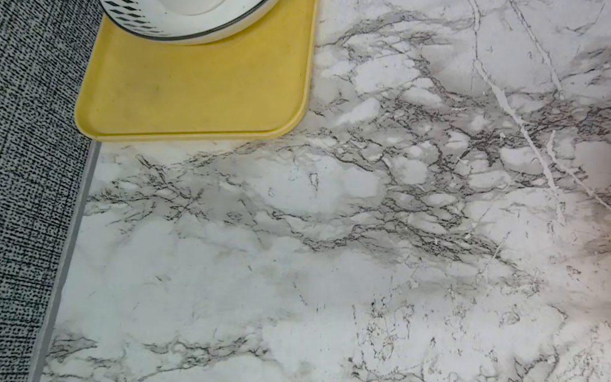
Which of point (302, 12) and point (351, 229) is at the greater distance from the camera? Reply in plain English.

Point (302, 12) sits farther back.

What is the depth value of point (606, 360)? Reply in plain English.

About 8.1 inches.

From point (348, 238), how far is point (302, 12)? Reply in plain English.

roughly 8.4 inches

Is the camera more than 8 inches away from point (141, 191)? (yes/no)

Yes.

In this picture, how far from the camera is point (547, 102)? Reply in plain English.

Estimated at 11.1 inches.

